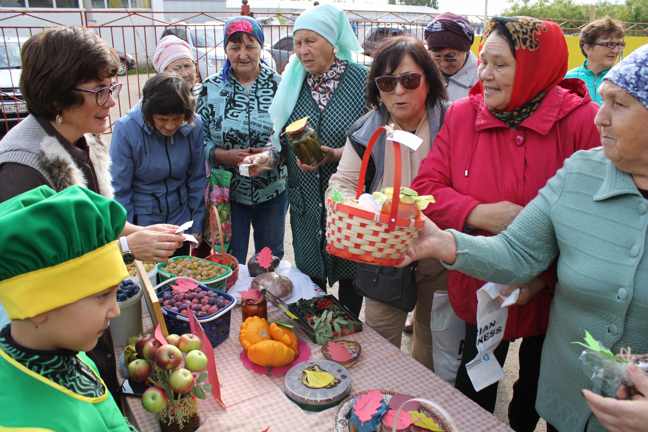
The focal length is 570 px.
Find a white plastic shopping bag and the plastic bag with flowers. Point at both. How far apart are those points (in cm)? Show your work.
White plastic shopping bag: pixel (446, 337), depth ≈ 188.7 cm
Plastic bag with flowers: pixel (221, 207), depth ≈ 241.7 cm
Offset across the image ≈ 93.9 cm
Depth offset = 241.7 - 188.7 = 53.0 cm
Straight-line distance = √(offset across the image² + depth offset²) = √(93.9² + 53.0²) = 107.8 cm
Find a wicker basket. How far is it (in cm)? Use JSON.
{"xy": [370, 226], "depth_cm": 135.5}
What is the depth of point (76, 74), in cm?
160.5
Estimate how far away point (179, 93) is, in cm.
231.4
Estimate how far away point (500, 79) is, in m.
1.588
